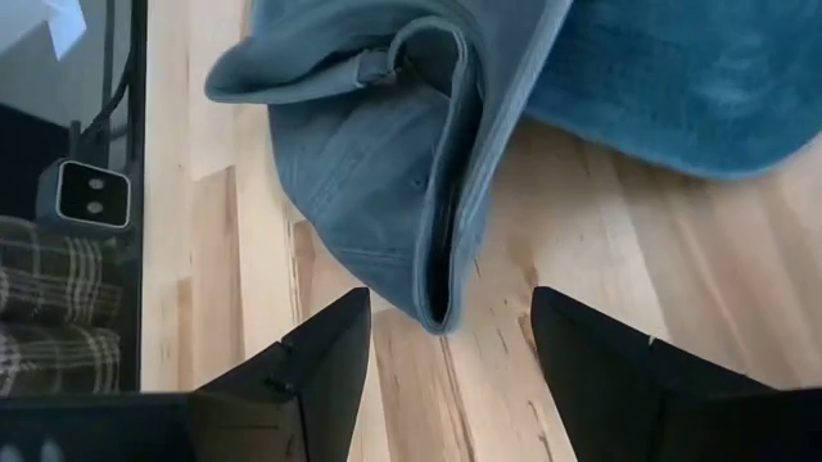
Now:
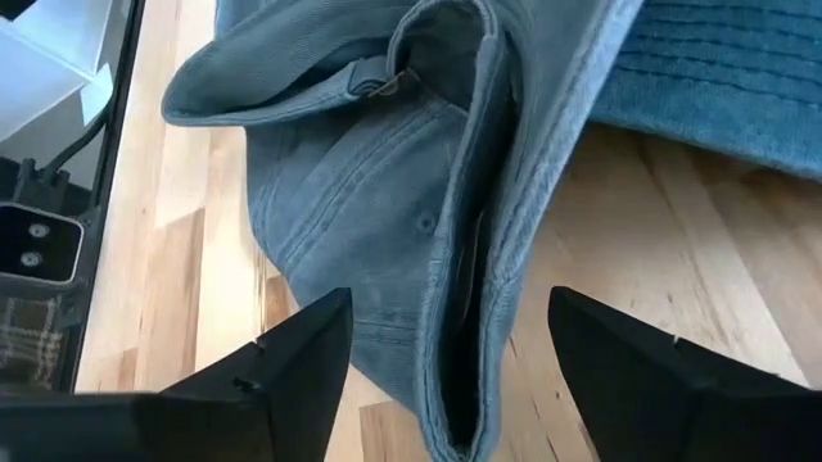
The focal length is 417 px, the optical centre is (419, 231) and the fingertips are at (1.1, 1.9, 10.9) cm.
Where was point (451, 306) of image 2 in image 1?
[434, 244]
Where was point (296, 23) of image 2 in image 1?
[316, 24]
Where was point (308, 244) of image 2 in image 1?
[329, 198]
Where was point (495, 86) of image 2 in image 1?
[466, 90]
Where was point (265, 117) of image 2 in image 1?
[290, 99]
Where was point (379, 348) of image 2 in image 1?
[384, 272]
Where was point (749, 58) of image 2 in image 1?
[627, 84]
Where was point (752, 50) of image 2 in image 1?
[629, 79]
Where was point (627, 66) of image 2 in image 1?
[551, 82]
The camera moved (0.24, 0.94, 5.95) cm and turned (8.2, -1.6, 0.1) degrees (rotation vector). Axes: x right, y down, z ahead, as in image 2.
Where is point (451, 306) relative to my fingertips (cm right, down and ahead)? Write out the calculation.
In image 1: (434, 244)
Lens distortion: small
With the camera's turn undone = (434, 244) rotated by (-8.2, 1.6, -0.1) degrees = (446, 304)
Shift in x = 446 − 451 = -5 px, too small to triangulate
Depth ≈ 8.9 cm
Right of the camera = (x − centre x) × depth ÷ focal length = (451 − 419) × 8.9 ÷ 417 = 0.7 cm
Down from the camera = (y − centre y) × depth ÷ focal length = (306 − 231) × 8.9 ÷ 417 = 1.6 cm
From the fingertips = (right, down, depth) − fingertips = (0.7, 1.6, 8.9) − (1.1, 1.9, 10.9) = (-0.4, -0.3, -2.0) cm
Between the fingers? yes
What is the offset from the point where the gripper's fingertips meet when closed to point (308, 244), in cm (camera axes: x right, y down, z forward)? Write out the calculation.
In image 1: (329, 198)
Lens distortion: small
With the camera's turn undone = (329, 198) rotated by (-8.2, 1.6, -0.1) degrees = (341, 258)
Shift in x = 341 − 308 = 33 px
Pixels from centre = 341 − 419 = -78 px
Depth = (focal length × move right − pixels from centre × move ahead) ÷ shift = (417 × 0.24 − (-78) × 5.95) ÷ 33 = (100.08 − (-464.1)) ÷ 33 = 564.18 ÷ 33 = 17.1 cm
Right of the camera = (x − centre x) × depth ÷ focal length = (308 − 419) × 17.1 ÷ 417 = -4.6 cm
Down from the camera = (y − centre y) × depth ÷ focal length = (244 − 231) × 17.1 ÷ 417 = 0.5 cm
From the fingertips = (right, down, depth) − fingertips = (-4.6, 0.5, 17.1) − (1.1, 1.9, 10.9) = (-5.7, -1.4, 6.2) cm
Between the fingers? no
